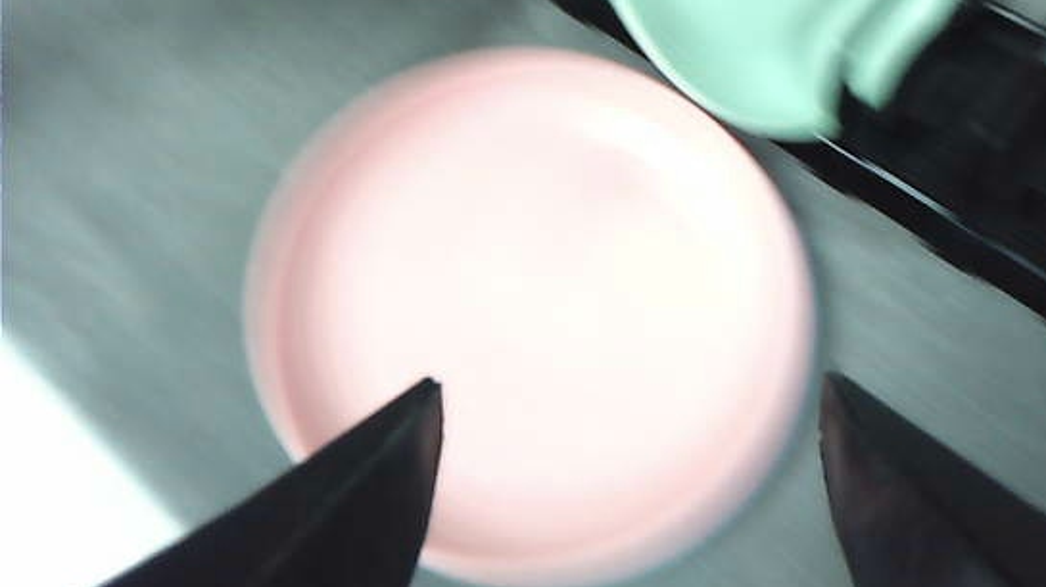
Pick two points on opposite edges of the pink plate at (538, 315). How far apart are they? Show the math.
Real size ≈ 24.3 cm
Opposite edges: (317, 136), (751, 494)
Size in pixels = √((751 − 317)² + (494 − 136)²) = 563 px
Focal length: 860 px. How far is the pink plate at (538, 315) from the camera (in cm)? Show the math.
Depth = focal length × real size ÷ size in pixels = 860 × 24.3 ÷ 563 = 37.1 cm
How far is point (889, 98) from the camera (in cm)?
36.0
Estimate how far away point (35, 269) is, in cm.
37.1
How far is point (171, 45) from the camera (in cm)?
42.0
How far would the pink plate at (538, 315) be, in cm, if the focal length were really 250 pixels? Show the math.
Depth = focal length × real size ÷ size in pixels = 250 × 24.3 ÷ 563 = 10.8 cm
